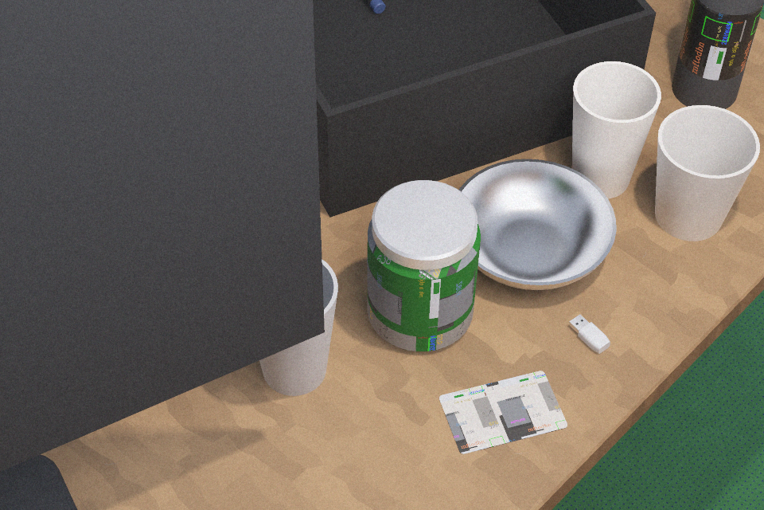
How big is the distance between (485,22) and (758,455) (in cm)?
83.4

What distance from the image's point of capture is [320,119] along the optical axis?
1.121 m

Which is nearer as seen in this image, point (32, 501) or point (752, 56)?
point (32, 501)

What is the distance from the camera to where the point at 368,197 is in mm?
1195

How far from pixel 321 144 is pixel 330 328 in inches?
7.12

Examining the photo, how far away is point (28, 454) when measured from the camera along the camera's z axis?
885 millimetres

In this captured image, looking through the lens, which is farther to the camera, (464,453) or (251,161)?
(464,453)

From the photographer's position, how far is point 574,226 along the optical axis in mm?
1179

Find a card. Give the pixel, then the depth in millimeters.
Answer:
(502, 412), 1070 millimeters

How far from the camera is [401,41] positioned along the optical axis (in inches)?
52.27

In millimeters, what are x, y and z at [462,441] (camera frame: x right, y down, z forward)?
(60, 139, 1053)

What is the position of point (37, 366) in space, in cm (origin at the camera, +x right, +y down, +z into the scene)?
(-20.2, 6.5, 82.8)

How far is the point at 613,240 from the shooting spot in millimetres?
1133

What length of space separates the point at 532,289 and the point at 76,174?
0.479 m

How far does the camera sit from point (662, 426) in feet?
6.277

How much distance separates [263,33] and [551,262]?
1.609 feet

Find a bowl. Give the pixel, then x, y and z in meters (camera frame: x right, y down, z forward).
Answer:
(539, 223), at (0.133, -0.026, 1.185)

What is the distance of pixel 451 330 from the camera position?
1088 mm

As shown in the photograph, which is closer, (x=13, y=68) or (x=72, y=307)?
(x=13, y=68)
